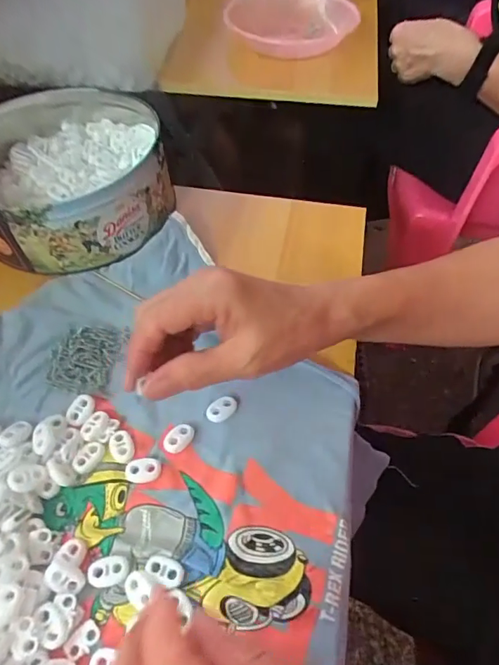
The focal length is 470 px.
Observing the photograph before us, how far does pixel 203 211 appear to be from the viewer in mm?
488

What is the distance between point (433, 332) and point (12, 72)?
61.5 cm

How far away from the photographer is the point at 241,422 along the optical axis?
32.9 cm

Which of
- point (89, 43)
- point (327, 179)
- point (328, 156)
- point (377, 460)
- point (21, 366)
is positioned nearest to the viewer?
point (21, 366)

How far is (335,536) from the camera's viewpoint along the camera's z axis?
283 mm

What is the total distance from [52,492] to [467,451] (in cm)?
36.9

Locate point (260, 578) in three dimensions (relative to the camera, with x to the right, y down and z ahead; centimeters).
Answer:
(0.6, 14.1, 27.0)

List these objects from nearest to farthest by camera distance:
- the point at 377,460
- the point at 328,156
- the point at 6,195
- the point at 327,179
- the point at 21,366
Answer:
the point at 21,366, the point at 377,460, the point at 6,195, the point at 328,156, the point at 327,179

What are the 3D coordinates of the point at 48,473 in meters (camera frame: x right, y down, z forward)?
(-0.126, 0.089, 0.296)

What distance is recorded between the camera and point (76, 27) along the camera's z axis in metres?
0.587

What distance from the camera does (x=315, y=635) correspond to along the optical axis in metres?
0.253

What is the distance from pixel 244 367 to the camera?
0.277 meters

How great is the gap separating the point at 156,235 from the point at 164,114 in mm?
499

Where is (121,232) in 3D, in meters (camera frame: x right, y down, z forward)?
(-0.111, -0.087, 0.407)

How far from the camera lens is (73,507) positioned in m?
0.295

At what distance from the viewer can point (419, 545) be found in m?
0.456

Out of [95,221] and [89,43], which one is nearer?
[95,221]

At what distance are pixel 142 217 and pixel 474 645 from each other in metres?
0.481

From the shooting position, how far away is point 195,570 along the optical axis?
27.1cm

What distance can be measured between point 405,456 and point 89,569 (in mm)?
310

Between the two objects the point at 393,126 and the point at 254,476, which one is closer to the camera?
the point at 254,476

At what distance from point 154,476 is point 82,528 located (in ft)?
0.169

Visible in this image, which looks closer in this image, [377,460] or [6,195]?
[377,460]
